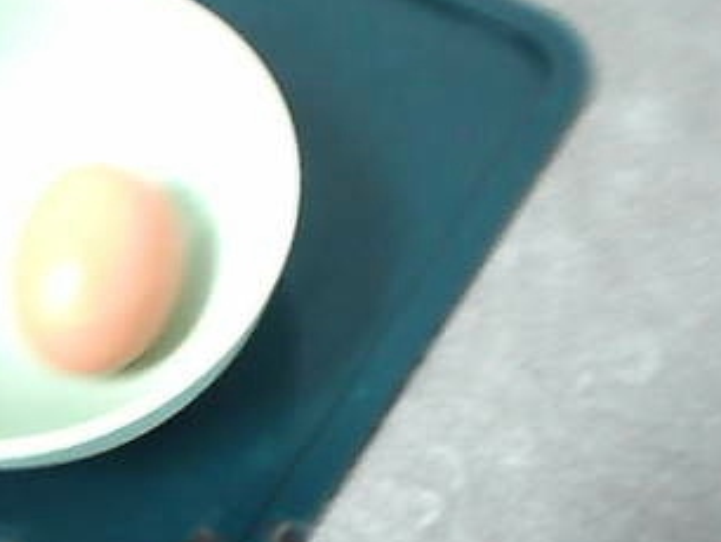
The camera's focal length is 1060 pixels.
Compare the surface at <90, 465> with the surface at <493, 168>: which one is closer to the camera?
The surface at <90, 465>.
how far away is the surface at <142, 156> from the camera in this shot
0.293m.
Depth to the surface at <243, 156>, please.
0.262m.
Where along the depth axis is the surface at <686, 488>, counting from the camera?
0.280m.
